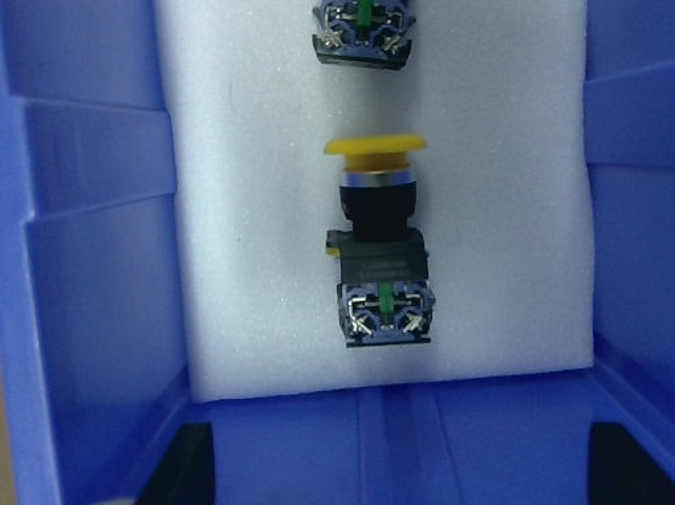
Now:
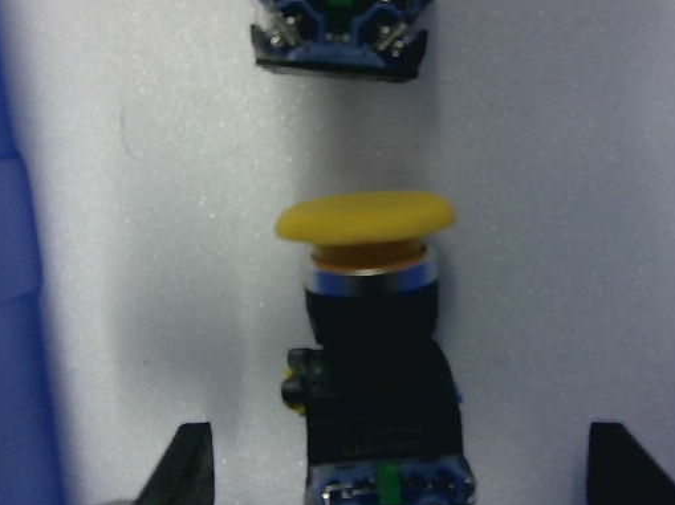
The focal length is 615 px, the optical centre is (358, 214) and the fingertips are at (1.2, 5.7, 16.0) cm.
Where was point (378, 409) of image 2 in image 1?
[381, 253]
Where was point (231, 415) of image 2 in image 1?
[291, 274]
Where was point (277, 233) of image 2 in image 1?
[323, 154]
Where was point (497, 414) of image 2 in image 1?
[454, 276]
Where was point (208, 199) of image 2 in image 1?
[280, 139]
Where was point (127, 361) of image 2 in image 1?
[227, 239]
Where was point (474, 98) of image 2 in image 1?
[440, 80]
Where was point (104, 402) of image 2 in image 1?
[212, 265]
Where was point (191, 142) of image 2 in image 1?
[270, 104]
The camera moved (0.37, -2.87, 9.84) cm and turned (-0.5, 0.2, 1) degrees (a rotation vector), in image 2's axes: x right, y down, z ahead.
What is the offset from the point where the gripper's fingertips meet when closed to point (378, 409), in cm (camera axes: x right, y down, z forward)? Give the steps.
Match in image 1: (381, 253)
Lens distortion: small
With the camera's turn undone = (381, 253) rotated by (0.5, -0.2, -1) degrees = (379, 247)
Parallax in y = 247 - 409 = -162 px
Pixels from centre = 247 - 214 = 33 px
Depth = (focal length * move down - pixels from centre * move ahead) / parallax = (615 * (-2.87) - 33 * 9.84) / (-162) = (-1765.05 - 324.72) / (-162) = -2089.77 / (-162) = 12.9 cm
Right of the camera = (x - centre x) * depth / focal length = (378 - 358) * 12.9 / 615 = 0.4 cm
Down from the camera = (y - centre y) * depth / focal length = (409 - 214) * 12.9 / 615 = 4.1 cm
From the fingertips = (right, down, depth) - fingertips = (0.4, 4.1, 12.9) - (1.2, 5.7, 16.0) = (-0.8, -1.6, -3.1) cm
Would closing now pinch that exact spot? no
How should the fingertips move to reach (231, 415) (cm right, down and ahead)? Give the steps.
Match in image 1: (291, 274)
Lens distortion: small
With the camera's turn undone = (291, 274) rotated by (0.5, -0.2, -1) degrees = (290, 270)
Parallax in y = 270 - 415 = -145 px
Pixels from centre = 270 - 214 = 56 px
Depth = (focal length * move down - pixels from centre * move ahead) / parallax = (615 * (-2.87) - 56 * 9.84) / (-145) = (-1765.05 - 551.04) / (-145) = -2316.09 / (-145) = 16.0 cm
Right of the camera = (x - centre x) * depth / focal length = (231 - 358) * 16.0 / 615 = -3.3 cm
Down from the camera = (y - centre y) * depth / focal length = (415 - 214) * 16.0 / 615 = 5.2 cm
From the fingertips = (right, down, depth) - fingertips = (-3.3, 5.2, 16.0) - (1.2, 5.7, 16.0) = (-4.5, -0.5, 0.0) cm
Would closing now pinch that exact spot? maybe
